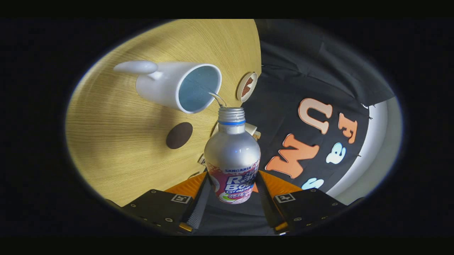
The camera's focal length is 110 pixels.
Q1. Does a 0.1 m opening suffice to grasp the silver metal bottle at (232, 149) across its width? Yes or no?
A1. Yes

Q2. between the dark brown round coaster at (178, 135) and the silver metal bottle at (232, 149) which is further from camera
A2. The dark brown round coaster

